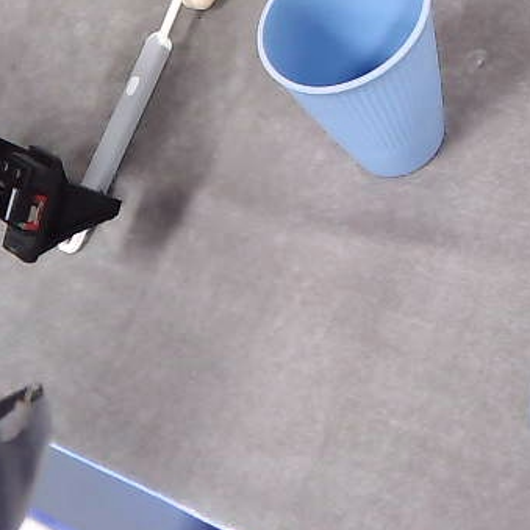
- Would turning the camera left swing it away from or toward the grey handle?
- toward
- To set a block down between the grey handle and the cup in the image, which side of the grey handle should it go on, left or right?
- right
- Which way should the wrist camera pan, right or left, to bring the cup to the middle of the image?
- right
